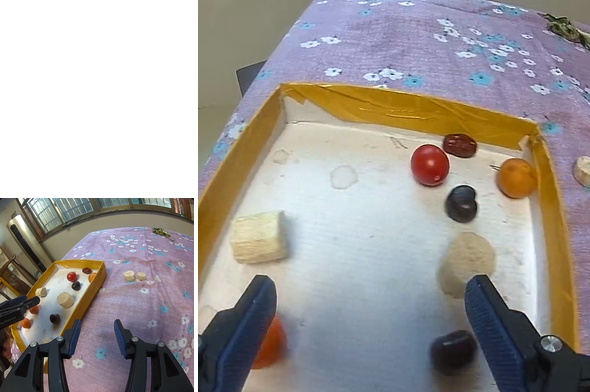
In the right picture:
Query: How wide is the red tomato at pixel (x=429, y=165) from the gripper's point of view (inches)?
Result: 1.2 in
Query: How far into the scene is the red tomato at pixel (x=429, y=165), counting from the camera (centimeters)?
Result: 22.6 cm
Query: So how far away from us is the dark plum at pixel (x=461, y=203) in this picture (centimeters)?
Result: 21.1 cm
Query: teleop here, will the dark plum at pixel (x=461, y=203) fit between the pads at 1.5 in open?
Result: Yes
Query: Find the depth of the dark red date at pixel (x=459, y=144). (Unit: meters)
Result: 0.251 m
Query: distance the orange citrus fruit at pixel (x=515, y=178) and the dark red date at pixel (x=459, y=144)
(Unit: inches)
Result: 2.2 in
